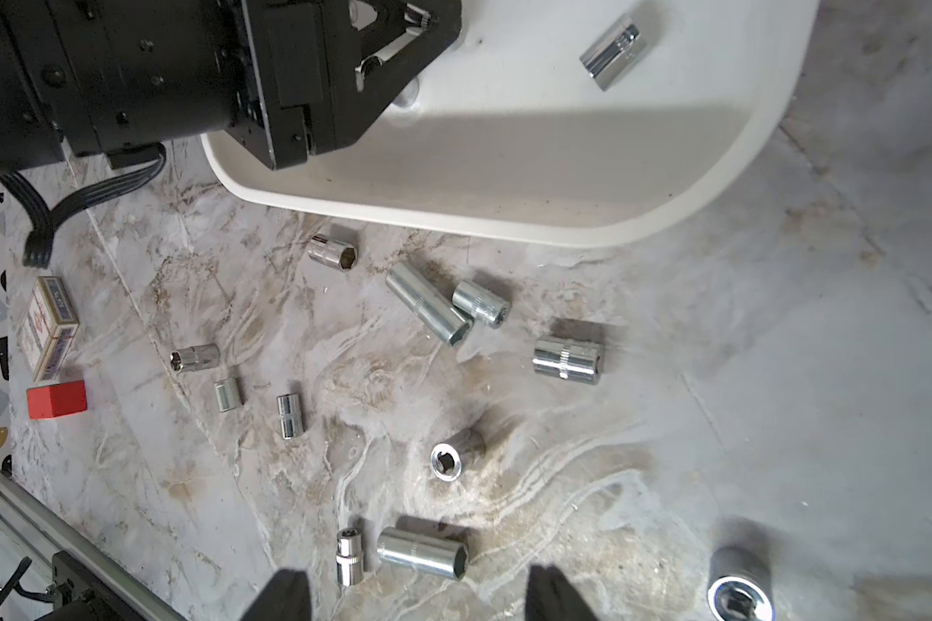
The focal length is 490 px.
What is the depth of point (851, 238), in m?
0.162
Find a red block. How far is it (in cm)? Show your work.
Pixel: (54, 400)
Edges: (28, 405), (85, 396)
Size in pixels = √((85 − 28)² + (405 − 396)²) = 58 px
Real size ≈ 5.6 cm
Depth = focal length × real size / size in pixels = 490 × 5.6 / 58 = 47.3 cm
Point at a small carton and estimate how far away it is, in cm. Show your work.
Pixel: (54, 324)
Edges: (35, 383), (62, 284)
Size in pixels = √((62 − 35)² + (383 − 284)²) = 103 px
Real size ≈ 10.1 cm
Depth = focal length × real size / size in pixels = 490 × 10.1 / 103 = 48.0 cm
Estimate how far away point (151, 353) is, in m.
0.405
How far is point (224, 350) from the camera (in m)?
0.353
